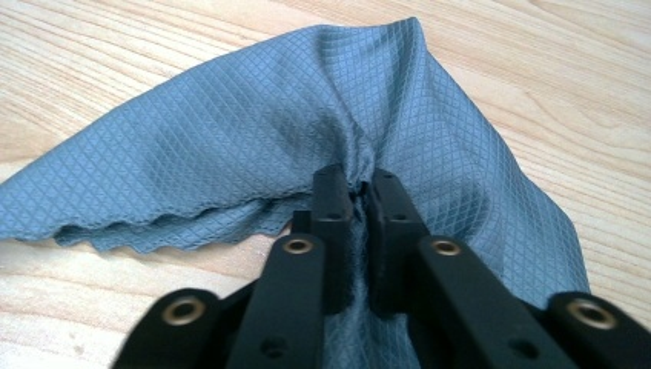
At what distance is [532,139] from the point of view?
13.5 cm

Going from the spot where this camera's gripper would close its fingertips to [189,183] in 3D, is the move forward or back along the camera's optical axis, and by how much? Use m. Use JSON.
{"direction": "back", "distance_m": 0.018}

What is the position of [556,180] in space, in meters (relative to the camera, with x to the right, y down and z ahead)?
(0.090, -0.001, 0.128)

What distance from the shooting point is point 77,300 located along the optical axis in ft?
0.323

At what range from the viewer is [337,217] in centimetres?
7.8

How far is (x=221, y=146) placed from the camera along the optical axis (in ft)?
0.319

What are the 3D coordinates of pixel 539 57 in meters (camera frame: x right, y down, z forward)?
(0.100, -0.059, 0.155)

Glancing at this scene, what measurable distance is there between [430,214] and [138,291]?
91 mm

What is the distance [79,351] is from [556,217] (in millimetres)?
145

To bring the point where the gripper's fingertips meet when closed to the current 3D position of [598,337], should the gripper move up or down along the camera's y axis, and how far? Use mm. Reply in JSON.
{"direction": "down", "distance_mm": 17}

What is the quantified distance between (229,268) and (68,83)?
0.324 feet

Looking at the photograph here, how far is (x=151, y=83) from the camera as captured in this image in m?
0.132

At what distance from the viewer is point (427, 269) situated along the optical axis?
2.54 inches

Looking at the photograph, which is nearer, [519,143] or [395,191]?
[395,191]

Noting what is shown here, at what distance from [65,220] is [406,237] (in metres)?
0.088

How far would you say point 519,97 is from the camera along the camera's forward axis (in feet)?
0.471

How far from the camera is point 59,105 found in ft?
0.409

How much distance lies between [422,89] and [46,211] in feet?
0.374

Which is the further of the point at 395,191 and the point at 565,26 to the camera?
the point at 565,26

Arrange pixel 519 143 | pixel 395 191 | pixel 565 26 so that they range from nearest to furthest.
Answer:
pixel 395 191
pixel 519 143
pixel 565 26

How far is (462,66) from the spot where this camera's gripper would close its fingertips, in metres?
0.087

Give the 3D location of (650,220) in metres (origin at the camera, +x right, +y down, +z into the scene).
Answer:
(0.122, 0.014, 0.124)

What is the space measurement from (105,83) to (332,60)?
3.52 inches

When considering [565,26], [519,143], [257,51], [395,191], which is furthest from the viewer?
[565,26]

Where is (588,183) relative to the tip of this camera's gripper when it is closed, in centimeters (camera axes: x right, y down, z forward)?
(9.4, -0.7, 1.7)

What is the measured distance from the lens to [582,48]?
0.159m

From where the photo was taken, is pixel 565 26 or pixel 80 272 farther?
pixel 565 26
